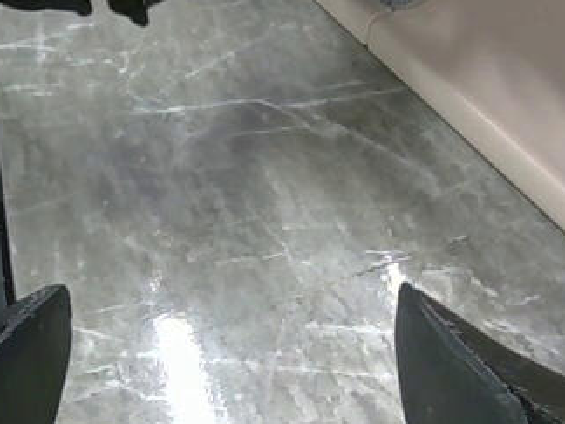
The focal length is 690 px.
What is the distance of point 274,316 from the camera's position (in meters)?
0.451

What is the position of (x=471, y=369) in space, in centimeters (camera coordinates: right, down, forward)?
(2.6, 2.2, 9.6)

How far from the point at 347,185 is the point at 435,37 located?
0.125 meters

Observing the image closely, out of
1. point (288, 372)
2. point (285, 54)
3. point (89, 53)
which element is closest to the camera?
point (288, 372)

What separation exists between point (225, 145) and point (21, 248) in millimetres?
174

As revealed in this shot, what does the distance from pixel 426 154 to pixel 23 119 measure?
1.091ft

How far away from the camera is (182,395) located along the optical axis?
0.439 metres

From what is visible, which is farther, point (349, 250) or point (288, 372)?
point (349, 250)

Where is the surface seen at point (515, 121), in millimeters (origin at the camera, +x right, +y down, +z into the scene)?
(152, -59, 455)

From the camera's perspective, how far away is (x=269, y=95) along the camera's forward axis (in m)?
0.534

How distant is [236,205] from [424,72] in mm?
165

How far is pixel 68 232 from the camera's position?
0.511 m

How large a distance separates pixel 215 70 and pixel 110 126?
9.6cm

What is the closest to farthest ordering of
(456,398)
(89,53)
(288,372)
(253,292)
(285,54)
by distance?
(456,398)
(288,372)
(253,292)
(285,54)
(89,53)

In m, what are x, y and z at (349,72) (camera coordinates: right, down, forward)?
(0.051, -0.107, 0.529)

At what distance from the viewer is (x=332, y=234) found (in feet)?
1.543

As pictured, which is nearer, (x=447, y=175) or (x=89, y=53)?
(x=447, y=175)

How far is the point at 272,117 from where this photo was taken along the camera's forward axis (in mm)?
523

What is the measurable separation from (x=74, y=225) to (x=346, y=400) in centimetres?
24.1

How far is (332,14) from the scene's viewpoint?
55.6cm

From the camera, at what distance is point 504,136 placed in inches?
17.95

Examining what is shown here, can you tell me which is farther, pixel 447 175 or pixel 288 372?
pixel 447 175

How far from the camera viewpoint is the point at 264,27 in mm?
566
